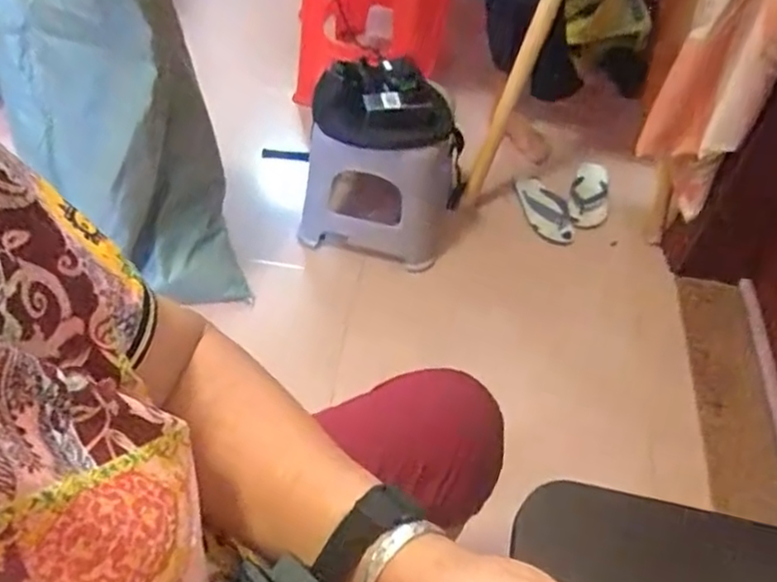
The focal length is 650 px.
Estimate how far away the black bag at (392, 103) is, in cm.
119.7
